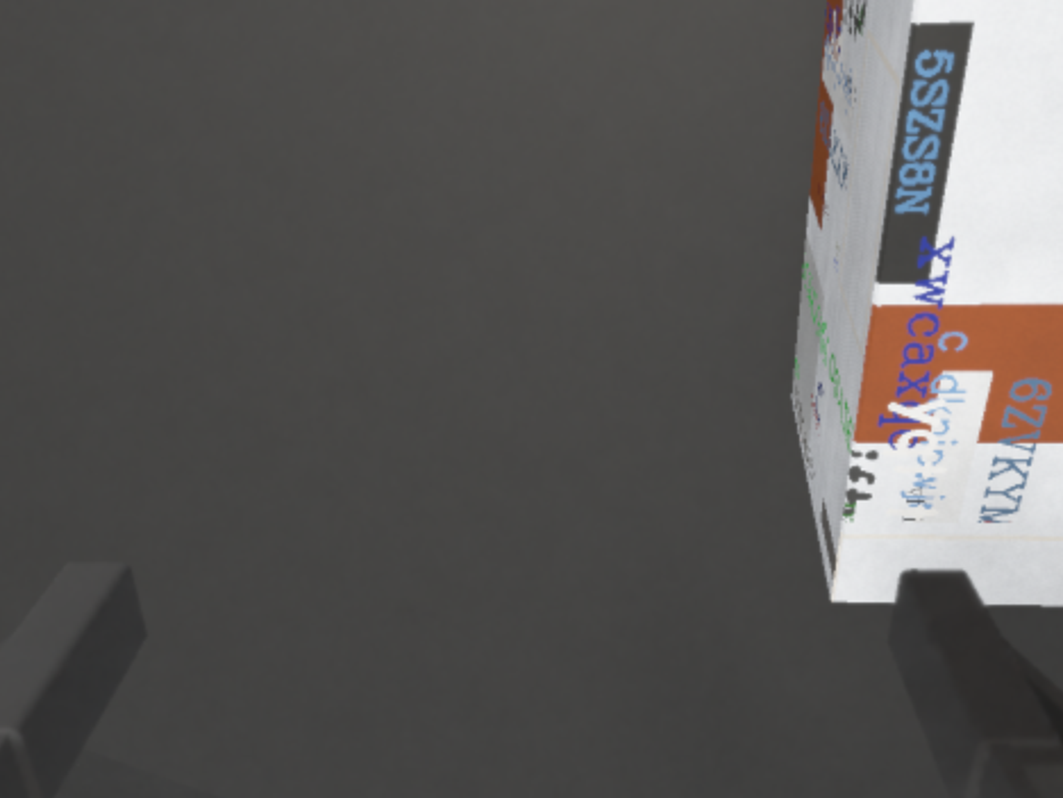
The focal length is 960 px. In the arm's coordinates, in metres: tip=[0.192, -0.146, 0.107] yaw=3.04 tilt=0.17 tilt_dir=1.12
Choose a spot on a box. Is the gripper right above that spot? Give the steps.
Box: at (1055, 239)
Where the gripper would land: (601, 24)
Error right in the picture ~ 0.092 m
Error up in the picture ~ -0.015 m
Picture right, in the arm's axes = (cos(yaw), sin(yaw)) = (cos(3.04), sin(3.04)) = (-0.995, 0.101)
Picture up, in the arm's axes = (-sin(yaw), cos(yaw)) = (-0.101, -0.995)
Move = error right * picture right + error up * picture up = 0.092 * (-0.995, 0.101) + (-0.015) * (-0.101, -0.995) = (-0.090, 0.024) m
Goal = tip + move = (0.192, -0.146) + (-0.090, 0.024) = (0.102, -0.122) m
Length of the move = sqrt((-0.090)**2 + 0.024**2) = 0.093 m
Lined up (within 0.02 m)? 0.093 >= 0.02, so no
